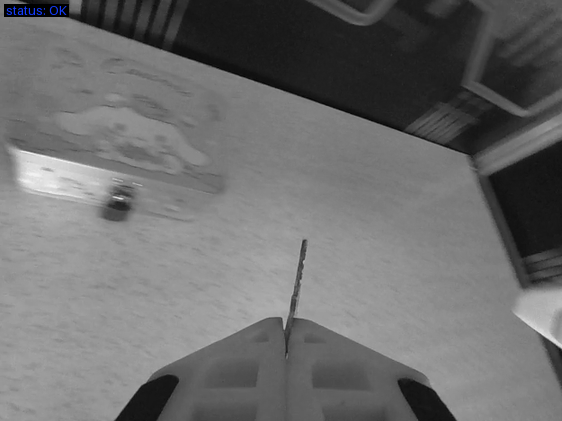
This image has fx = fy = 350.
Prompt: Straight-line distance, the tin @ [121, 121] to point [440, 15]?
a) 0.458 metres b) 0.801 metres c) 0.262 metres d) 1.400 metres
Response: a

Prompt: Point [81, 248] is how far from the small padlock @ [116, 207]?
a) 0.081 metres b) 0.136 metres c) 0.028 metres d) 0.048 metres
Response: d

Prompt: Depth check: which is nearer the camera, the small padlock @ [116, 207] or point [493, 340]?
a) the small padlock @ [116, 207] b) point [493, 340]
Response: a

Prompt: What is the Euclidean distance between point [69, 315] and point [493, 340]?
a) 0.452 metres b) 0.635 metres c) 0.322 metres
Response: b

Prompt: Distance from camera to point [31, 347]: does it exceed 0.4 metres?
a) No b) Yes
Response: a

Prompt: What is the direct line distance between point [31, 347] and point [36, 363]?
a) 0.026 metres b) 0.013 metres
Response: b

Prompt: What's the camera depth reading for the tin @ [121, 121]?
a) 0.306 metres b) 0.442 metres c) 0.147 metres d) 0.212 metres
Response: a

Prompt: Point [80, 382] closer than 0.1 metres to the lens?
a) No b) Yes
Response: a

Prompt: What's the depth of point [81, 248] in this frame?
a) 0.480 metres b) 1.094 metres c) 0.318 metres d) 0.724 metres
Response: c

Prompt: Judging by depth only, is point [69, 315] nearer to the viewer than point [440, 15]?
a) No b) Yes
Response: b

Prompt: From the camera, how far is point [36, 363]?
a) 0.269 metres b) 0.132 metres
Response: a

